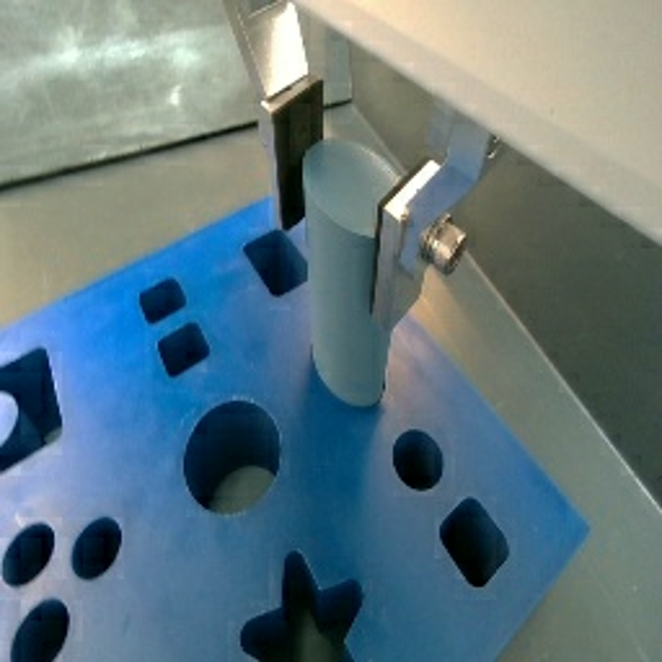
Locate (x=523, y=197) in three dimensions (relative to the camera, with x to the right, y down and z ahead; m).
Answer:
(0.142, -0.071, 0.285)

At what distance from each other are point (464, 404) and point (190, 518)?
131mm

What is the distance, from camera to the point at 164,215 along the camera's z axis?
34.9 centimetres

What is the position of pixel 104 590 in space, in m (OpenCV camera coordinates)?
(-0.083, 0.074, 0.152)

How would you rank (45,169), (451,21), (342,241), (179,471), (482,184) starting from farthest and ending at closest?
(45,169) → (482,184) → (179,471) → (342,241) → (451,21)

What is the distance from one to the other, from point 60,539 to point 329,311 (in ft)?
0.422

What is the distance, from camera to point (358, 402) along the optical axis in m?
0.191

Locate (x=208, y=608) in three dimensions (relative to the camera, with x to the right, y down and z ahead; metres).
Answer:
(-0.043, 0.078, 0.150)

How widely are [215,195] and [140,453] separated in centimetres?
22.8

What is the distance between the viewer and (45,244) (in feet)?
1.074

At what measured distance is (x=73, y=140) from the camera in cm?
37.7

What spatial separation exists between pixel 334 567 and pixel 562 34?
146mm

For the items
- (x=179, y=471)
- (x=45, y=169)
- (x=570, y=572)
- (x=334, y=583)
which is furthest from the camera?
(x=45, y=169)

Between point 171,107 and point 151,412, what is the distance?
0.295m

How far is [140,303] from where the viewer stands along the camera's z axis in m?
0.232

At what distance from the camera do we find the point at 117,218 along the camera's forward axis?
34.6cm

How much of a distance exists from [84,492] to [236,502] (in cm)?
7.5

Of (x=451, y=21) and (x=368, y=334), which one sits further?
(x=368, y=334)

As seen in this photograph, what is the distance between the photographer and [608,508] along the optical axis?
224 mm

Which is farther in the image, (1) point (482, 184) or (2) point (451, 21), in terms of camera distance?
(1) point (482, 184)

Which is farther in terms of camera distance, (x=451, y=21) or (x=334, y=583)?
(x=334, y=583)

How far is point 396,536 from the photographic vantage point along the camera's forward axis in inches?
6.47

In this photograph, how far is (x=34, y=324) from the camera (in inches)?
8.60
